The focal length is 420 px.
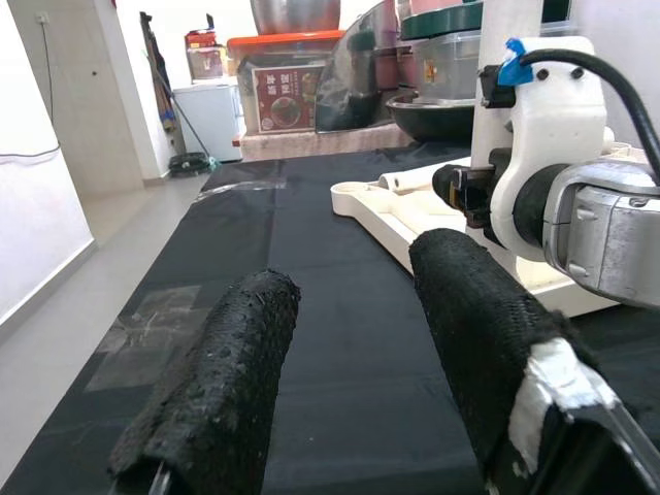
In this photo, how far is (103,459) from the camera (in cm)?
24.1

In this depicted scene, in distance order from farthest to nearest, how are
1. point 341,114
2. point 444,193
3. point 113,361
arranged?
point 341,114
point 113,361
point 444,193

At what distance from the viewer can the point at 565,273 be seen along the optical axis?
0.624 ft

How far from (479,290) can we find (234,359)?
0.04 meters

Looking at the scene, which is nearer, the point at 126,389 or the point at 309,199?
the point at 126,389

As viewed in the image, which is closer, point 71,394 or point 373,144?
point 71,394

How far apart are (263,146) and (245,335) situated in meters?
1.15

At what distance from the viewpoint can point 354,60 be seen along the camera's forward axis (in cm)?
114.8

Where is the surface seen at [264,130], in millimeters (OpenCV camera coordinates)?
(-199, -327, 1191)

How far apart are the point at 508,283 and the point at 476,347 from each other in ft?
0.04

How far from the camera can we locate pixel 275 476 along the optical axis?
0.22 metres

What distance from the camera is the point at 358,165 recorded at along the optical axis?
784 mm

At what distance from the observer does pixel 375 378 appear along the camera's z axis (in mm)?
282

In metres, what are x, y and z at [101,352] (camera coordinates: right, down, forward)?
(-0.189, 0.087, 0.338)

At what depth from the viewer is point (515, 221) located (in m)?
0.22

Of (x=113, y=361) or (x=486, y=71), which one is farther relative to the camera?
(x=113, y=361)

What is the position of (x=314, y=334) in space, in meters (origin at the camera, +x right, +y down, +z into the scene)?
(-0.016, 0.071, 0.334)

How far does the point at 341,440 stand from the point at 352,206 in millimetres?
348

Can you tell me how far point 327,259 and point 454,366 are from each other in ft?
1.23

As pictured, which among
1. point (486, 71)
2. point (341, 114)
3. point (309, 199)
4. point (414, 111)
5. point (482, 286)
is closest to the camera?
point (482, 286)

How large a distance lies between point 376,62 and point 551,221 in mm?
1127

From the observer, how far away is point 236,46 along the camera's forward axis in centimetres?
111.7

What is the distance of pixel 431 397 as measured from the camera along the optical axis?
263 mm
